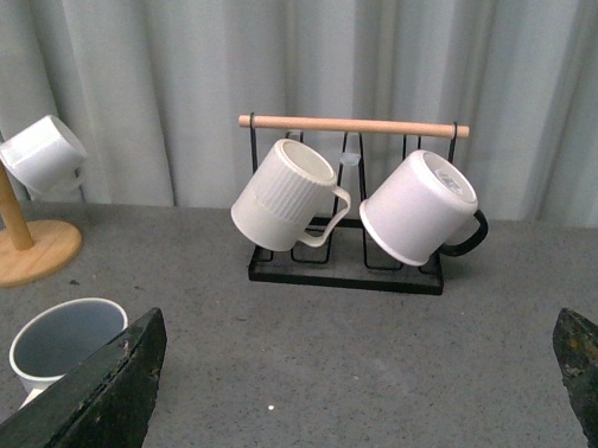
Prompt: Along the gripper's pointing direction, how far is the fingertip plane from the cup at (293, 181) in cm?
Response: 34.5

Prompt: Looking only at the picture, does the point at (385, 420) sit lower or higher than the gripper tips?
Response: lower

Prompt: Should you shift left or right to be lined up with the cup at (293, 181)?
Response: left

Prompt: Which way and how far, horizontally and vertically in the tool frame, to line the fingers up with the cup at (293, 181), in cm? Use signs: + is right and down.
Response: [-2.7, 13.6]

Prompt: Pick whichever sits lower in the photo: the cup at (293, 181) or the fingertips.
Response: the fingertips

